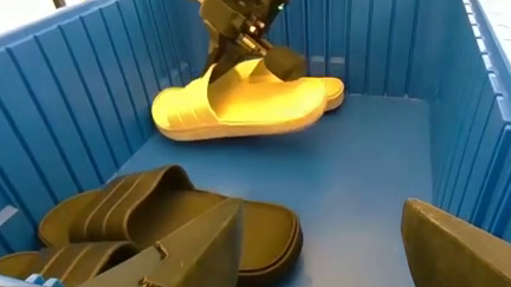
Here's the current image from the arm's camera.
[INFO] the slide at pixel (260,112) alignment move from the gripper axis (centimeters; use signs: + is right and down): (-4.4, 5.5)
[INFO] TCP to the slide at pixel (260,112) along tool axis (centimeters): 33.8
